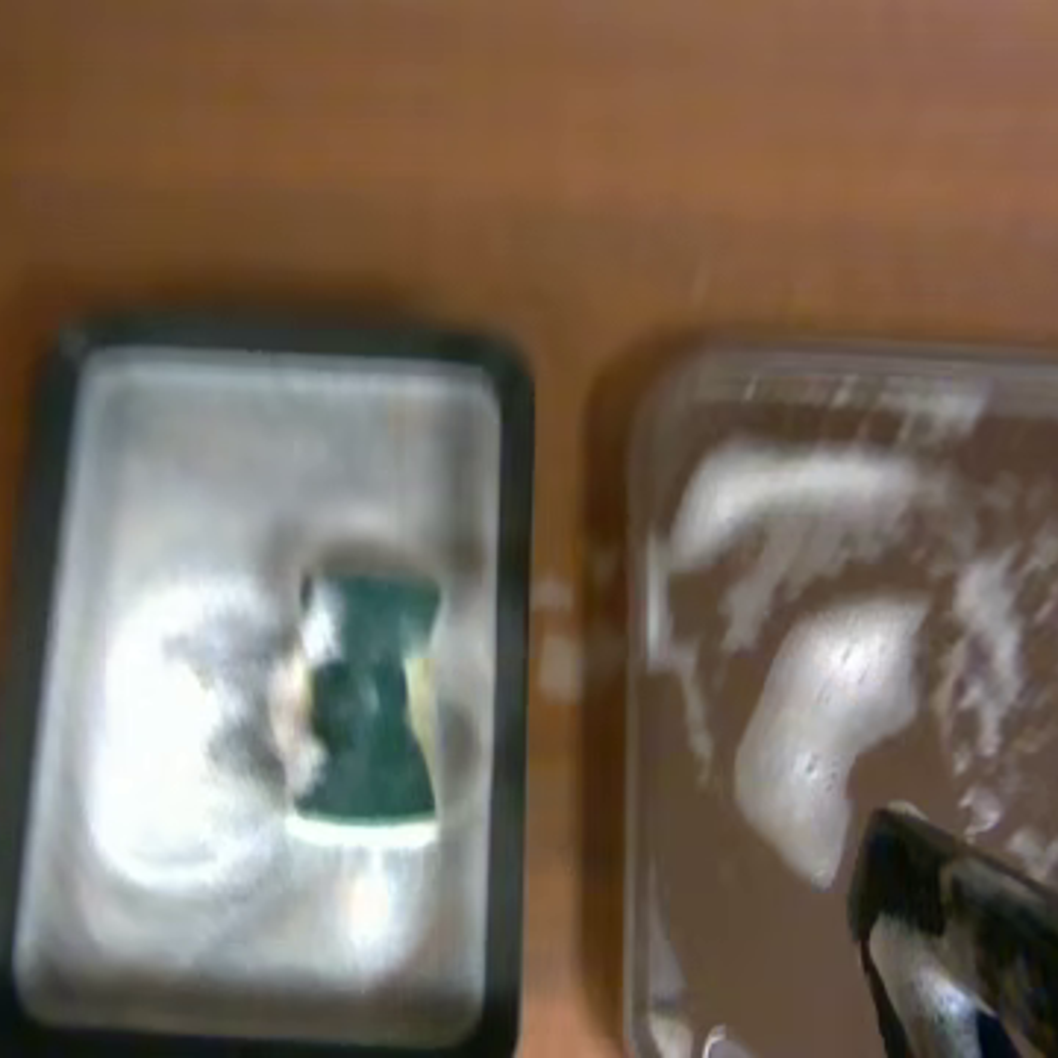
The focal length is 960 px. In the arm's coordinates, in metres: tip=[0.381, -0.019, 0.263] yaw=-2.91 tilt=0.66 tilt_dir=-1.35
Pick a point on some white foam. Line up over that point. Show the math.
White foam: pixel (841, 680)
Where the gripper would land: (379, 769)
Gap right in the picture ≈ 0.182 m
Gap up in the picture ≈ 0.034 m
Picture right, in the arm's axes = (cos(yaw), sin(yaw)) = (cos(-2.91), sin(-2.91)) = (-0.973, -0.230)
Picture up, in the arm's axes = (-sin(yaw), cos(yaw)) = (0.230, -0.973)
Move = gap right × picture right + gap up × picture up = 0.182 × (-0.973, -0.230) + 0.034 × (0.230, -0.973) = (-0.169, -0.075) m
Target = tip + move = (0.381, -0.019) + (-0.169, -0.075) = (0.212, -0.094) m
Length of the move = √((-0.169)² + (-0.075)²) = 0.185 m
Lined up to begin with (within 0.02 m)? 0.185 ≥ 0.02, so no
